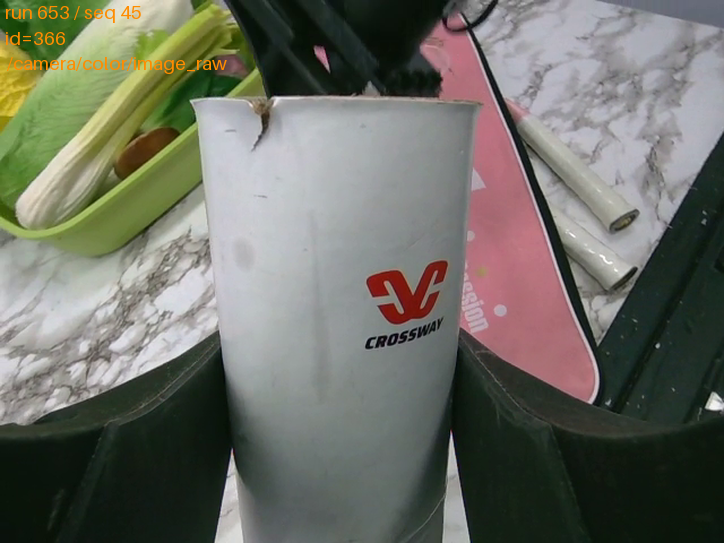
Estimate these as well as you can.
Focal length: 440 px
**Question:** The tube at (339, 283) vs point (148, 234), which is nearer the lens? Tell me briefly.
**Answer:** The tube at (339, 283), by the look of it.

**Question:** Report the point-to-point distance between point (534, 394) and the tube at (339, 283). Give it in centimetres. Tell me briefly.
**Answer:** My estimate is 4.4 cm.

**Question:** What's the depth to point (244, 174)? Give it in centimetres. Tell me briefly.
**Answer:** The depth is 8.4 cm.

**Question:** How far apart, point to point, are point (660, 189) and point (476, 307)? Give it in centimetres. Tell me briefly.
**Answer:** It comes to 24.3 cm.

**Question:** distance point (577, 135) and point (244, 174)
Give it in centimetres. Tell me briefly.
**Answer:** Estimated: 50.4 cm.

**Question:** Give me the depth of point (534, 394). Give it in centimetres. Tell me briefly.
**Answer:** That's 8.7 cm.

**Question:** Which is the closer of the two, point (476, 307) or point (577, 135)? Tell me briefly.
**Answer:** point (476, 307)

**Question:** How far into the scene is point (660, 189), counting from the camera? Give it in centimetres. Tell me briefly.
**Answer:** Maybe 44.2 cm.

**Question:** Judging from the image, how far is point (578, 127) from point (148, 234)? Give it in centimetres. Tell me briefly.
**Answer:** roughly 50.8 cm

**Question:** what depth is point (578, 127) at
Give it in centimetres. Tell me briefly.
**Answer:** 49.8 cm, roughly.

